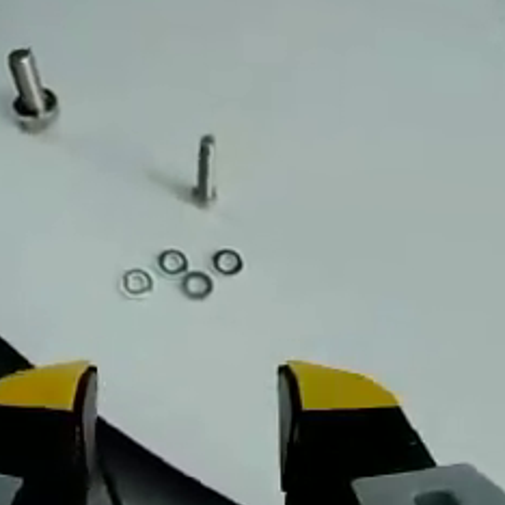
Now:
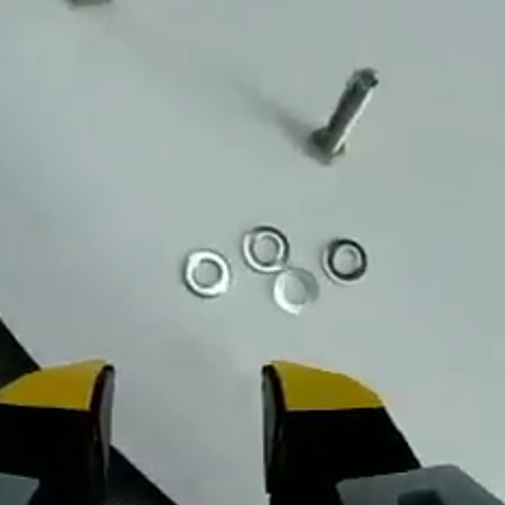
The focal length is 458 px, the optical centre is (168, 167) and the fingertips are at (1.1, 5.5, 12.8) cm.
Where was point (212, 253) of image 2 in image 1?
[137, 271]
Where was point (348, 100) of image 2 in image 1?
[202, 158]
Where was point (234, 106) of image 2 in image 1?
[142, 180]
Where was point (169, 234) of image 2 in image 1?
[107, 263]
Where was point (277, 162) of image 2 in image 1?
[172, 211]
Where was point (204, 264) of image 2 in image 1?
[132, 278]
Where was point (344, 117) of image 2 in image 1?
[204, 172]
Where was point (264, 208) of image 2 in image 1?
[167, 239]
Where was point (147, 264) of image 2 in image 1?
[96, 283]
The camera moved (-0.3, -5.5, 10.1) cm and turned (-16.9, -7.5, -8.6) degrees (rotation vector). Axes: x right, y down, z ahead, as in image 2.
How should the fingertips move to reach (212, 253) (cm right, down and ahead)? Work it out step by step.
Same point in image 1: (137, 271)
Lens distortion: small
With the camera's turn undone = (137, 271) rotated by (16.9, 7.5, 8.6) degrees = (192, 133)
Disparity in y = 133 - 253 = -120 px
Pixels from centre = 133 - 167 = -34 px
Depth = (focal length · move down - pixels from centre · move ahead) / disparity = (458 · (-5.5) - (-34) · 10.1) / (-120) = (-2519 - (-343.4)) / (-120) = -2175.6 / (-120) = 18.1 cm
Right of the camera = (x - centre x) · depth / focal length = (212 - 168) · 18.1 / 458 = 1.7 cm
Down from the camera = (y - centre y) · depth / focal length = (253 - 167) · 18.1 / 458 = 3.4 cm
From the fingertips = (right, down, depth) - fingertips = (1.7, 3.4, 18.1) - (1.1, 5.5, 12.8) = (0.6, -2.1, 5.3) cm
Between the fingers? no
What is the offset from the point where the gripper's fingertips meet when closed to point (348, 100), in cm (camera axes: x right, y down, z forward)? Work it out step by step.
Same point in image 1: (202, 158)
Lens distortion: large, but it mostly cancels out here
With the camera's turn undone = (202, 158) rotated by (16.9, 7.5, 8.6) degrees = (278, 27)
Disparity in y = 27 - 100 = -73 px
Pixels from centre = 27 - 167 = -140 px
Depth = (focal length · move down - pixels from centre · move ahead) / disparity = (458 · (-5.5) - (-140) · 10.1) / (-73) = (-2519 - (-1414)) / (-73) = -1105 / (-73) = 15.1 cm
Right of the camera ≈ 6.4 cm
Down from the camera ≈ -2.4 cm
From the fingertips = (right, down, depth) - fingertips = (6.4, -2.4, 15.1) - (1.1, 5.5, 12.8) = (5.3, -7.9, 2.3) cm
Between the fingers? no
